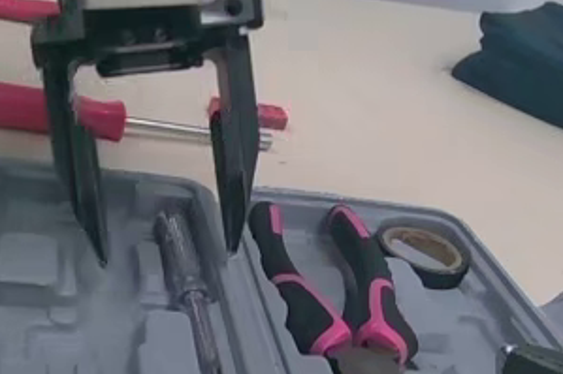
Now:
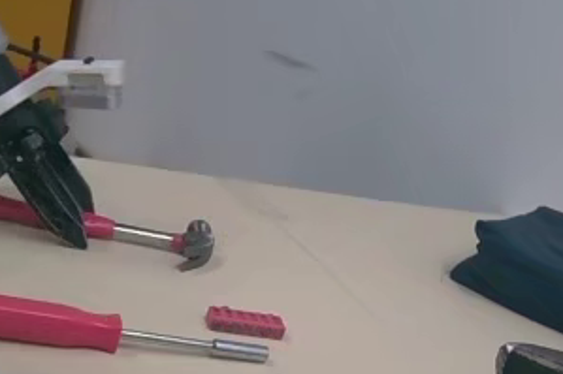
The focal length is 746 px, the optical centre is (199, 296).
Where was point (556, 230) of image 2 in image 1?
[561, 25]
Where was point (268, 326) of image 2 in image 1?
[270, 116]
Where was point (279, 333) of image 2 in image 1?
[282, 123]
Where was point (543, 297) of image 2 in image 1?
[544, 92]
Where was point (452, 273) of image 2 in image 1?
[454, 70]
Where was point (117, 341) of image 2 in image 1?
[122, 129]
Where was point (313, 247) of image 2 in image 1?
[312, 44]
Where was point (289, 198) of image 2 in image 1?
out of view
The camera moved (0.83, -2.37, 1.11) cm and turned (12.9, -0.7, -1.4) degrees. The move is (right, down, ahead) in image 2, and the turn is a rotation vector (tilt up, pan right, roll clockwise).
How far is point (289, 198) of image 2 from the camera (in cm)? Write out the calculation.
Match in image 1: out of view, so can't triangulate
Depth ~ 78.4 cm
